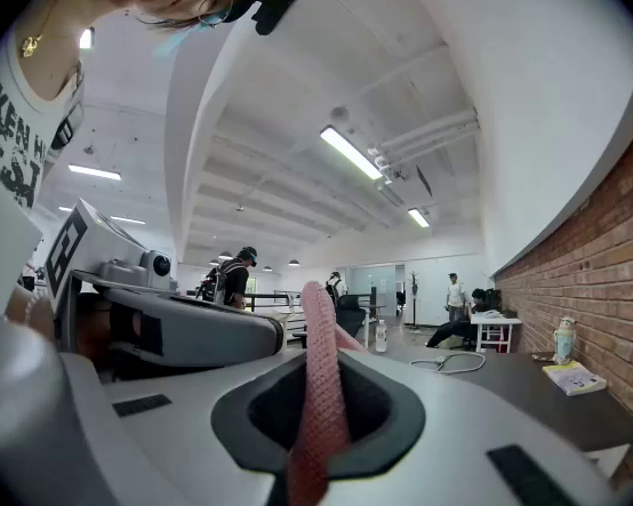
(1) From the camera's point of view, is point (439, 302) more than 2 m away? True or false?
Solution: True.
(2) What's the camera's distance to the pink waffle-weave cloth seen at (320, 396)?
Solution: 0.07 m.
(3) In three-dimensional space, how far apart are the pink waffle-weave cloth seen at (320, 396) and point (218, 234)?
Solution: 6.63 m.
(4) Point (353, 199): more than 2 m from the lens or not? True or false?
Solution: True.
